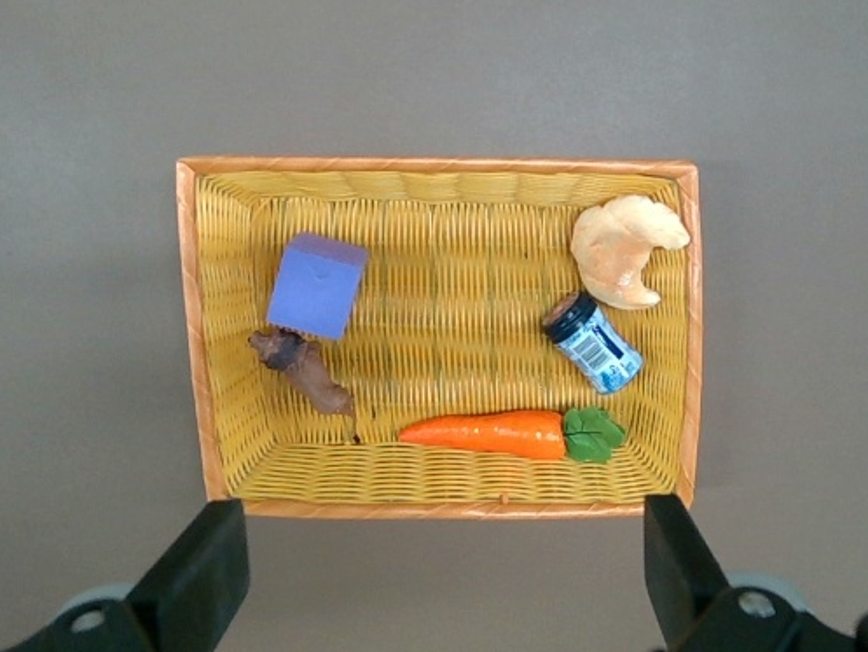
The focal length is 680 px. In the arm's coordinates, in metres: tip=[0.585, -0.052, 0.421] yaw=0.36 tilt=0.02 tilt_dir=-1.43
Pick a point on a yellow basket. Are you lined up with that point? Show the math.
Yellow basket: pixel (467, 238)
Spot straight below the gripper: (477, 265)
Error right in the picture: about -0.008 m
Error up in the picture: about 0.023 m
Picture right, in the arm's axes = (cos(yaw), sin(yaw)) = (cos(0.36), sin(0.36)) = (0.936, 0.352)
Picture up, in the arm's axes = (-sin(yaw), cos(yaw)) = (-0.352, 0.936)
Move = error right * picture right + error up * picture up = -0.008 * (0.936, 0.352) + 0.023 * (-0.352, 0.936) = (-0.016, 0.019) m
Target = tip + move = (0.585, -0.052) + (-0.016, 0.019) = (0.569, -0.033) m
Distance to move = sqrt((-0.016)^2 + 0.019^2) = 0.025 m
Lined up (within 0.02 m)? 0.025 >= 0.02, so no
